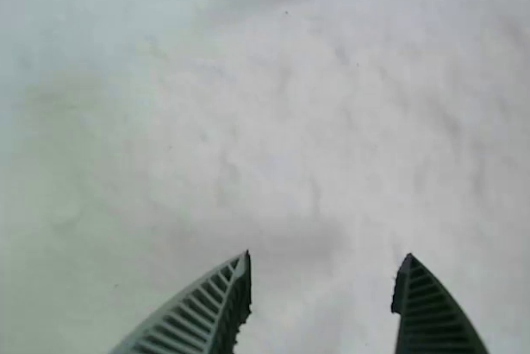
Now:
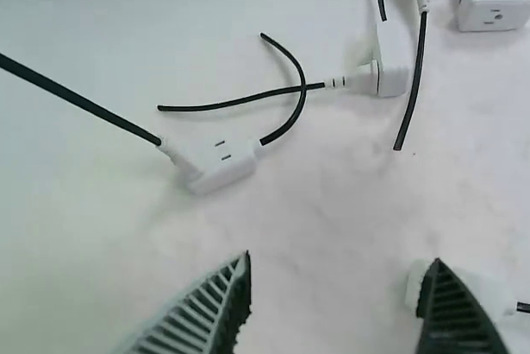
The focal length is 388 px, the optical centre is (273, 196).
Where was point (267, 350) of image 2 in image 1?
[388, 247]
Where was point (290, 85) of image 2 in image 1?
out of view
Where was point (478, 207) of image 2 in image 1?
out of view
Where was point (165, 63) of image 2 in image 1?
out of view
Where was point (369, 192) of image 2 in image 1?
out of view
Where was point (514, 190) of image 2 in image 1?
out of view
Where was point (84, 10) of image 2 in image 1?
out of view
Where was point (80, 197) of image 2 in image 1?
out of view
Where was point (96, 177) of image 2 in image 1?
out of view
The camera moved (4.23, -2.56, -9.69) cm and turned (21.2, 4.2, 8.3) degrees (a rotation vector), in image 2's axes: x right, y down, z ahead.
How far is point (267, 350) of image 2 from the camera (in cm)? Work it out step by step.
In image 1: (388, 247)
Lens distortion: small
Corrected for the turn = (388, 247) rotated by (-21.2, -4.2, -8.3) degrees = (387, 387)
Shift in x = 387 - 267 = 120 px
Pixels from centre = 387 - 273 = 114 px
Depth = (focal length × move right - pixels from centre × move ahead) / shift = (388 × 4.23 - 114 × (-9.69)) / 120 = (1641.24 - (-1104.66)) / 120 = 2745.9 / 120 = 22.9 cm
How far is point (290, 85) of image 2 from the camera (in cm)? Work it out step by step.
In image 1: out of view, so can't triangulate
Estimated depth ≈ 30.0 cm
